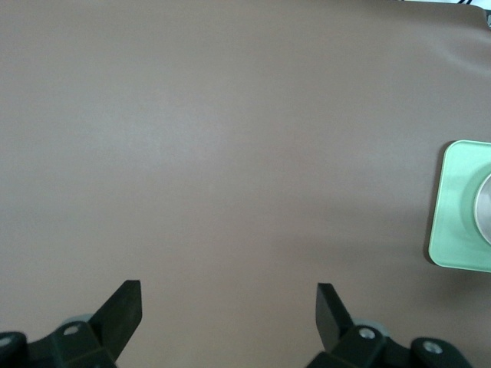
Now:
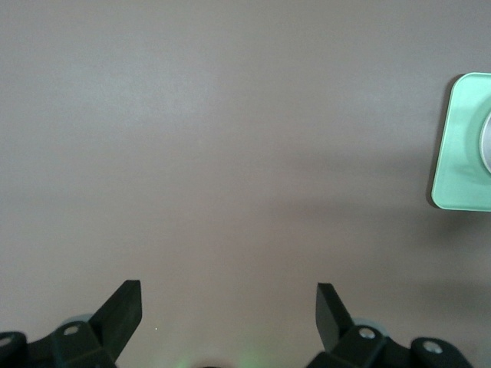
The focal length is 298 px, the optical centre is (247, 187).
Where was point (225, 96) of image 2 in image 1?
[235, 148]
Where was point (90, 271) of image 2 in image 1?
[93, 304]
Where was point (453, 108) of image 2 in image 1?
[446, 170]
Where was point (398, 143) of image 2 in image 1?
[395, 200]
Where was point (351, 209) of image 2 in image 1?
[350, 260]
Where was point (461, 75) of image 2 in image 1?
[452, 141]
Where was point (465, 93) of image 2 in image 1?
[457, 158]
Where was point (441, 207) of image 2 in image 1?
[438, 264]
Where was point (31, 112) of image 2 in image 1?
[62, 151]
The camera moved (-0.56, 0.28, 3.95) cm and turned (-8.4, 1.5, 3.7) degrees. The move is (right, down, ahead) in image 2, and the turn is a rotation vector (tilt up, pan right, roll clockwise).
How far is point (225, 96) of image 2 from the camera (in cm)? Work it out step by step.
In image 1: (235, 148)
Lens distortion: small
With the camera's turn undone = (235, 148) rotated by (8.4, -1.5, -3.7) degrees = (223, 103)
Shift in y = 103 - 96 = 7 px, too small to triangulate
Depth by eye ≈ 56.4 cm
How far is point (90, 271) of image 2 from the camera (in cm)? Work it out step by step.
In image 1: (93, 304)
Lens distortion: small
With the camera's turn undone = (93, 304) rotated by (8.4, -1.5, -3.7) degrees = (97, 267)
Shift in x = 97 - 90 = 7 px, too small to triangulate
Depth by eye ≈ 63.3 cm
